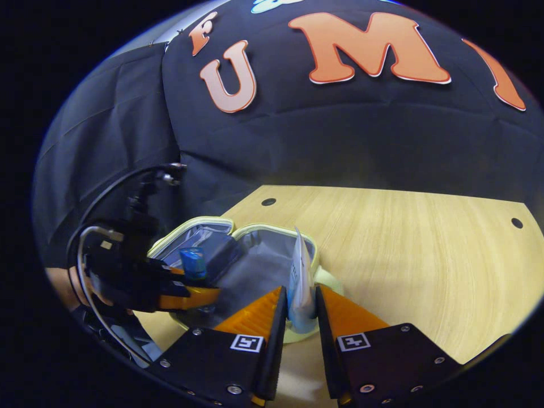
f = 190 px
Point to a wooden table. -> (415, 260)
